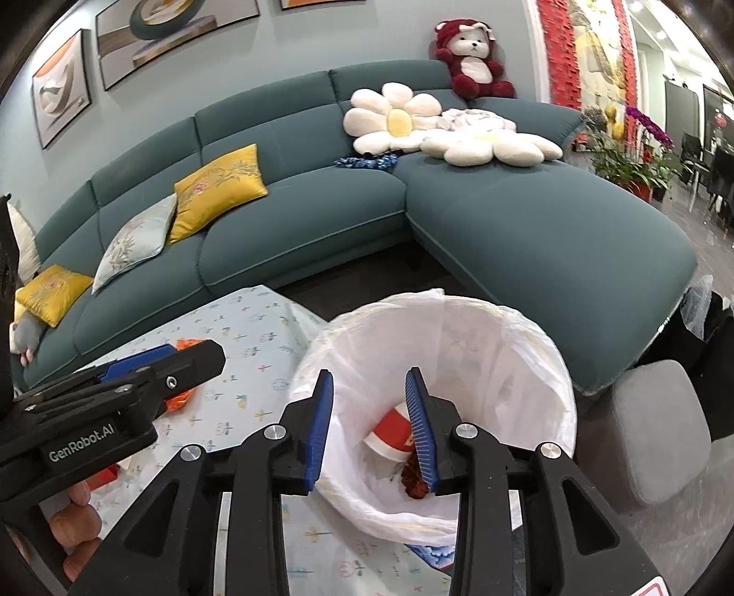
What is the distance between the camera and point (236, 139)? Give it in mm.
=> about 1073 mm
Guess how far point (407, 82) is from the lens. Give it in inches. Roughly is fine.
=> about 46 in
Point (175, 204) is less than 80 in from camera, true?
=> yes
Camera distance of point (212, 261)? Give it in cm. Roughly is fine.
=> about 77 cm
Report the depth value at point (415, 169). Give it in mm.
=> about 875 mm
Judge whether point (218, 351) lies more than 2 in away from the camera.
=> yes
